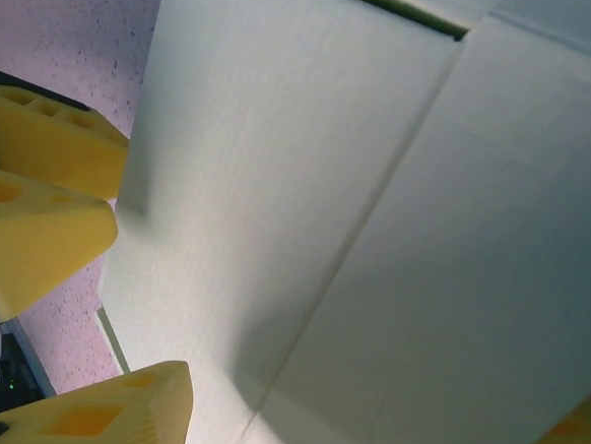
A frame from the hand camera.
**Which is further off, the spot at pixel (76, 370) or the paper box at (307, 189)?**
The spot at pixel (76, 370)

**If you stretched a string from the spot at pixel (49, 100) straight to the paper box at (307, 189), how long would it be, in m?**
0.131 metres

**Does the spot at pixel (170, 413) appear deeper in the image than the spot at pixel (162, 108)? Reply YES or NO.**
NO

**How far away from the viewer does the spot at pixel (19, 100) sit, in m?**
0.152 metres

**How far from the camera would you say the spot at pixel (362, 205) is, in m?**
0.069 metres

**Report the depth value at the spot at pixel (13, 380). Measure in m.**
0.431 metres

